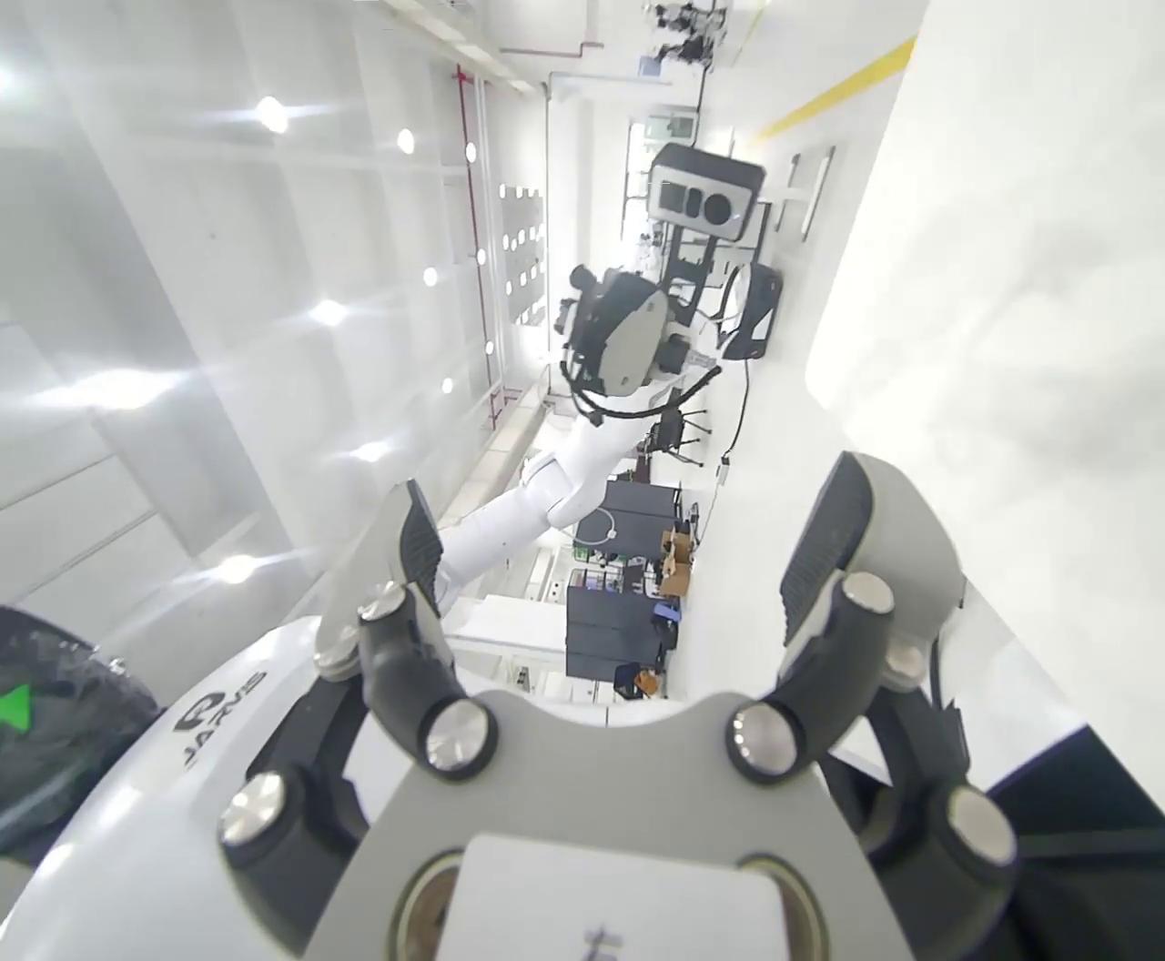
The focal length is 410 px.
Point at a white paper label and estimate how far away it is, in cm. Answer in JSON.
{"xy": [523, 899], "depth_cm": 4.6}
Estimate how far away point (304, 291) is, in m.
4.570
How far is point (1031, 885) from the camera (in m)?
0.438
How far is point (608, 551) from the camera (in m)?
5.050
